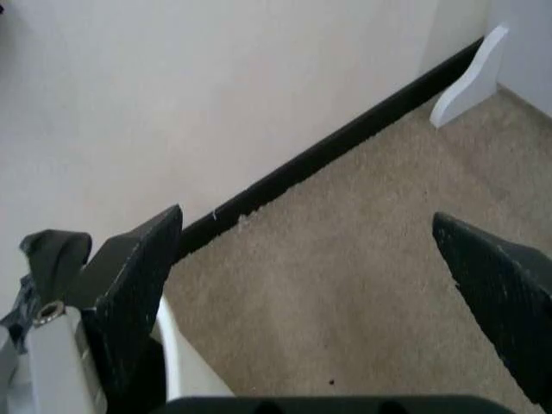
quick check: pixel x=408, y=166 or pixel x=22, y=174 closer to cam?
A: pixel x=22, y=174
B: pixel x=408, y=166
A: pixel x=22, y=174
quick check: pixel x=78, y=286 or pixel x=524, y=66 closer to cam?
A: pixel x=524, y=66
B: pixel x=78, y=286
B: pixel x=78, y=286
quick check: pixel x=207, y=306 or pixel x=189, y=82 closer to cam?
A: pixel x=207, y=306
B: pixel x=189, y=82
B: pixel x=189, y=82
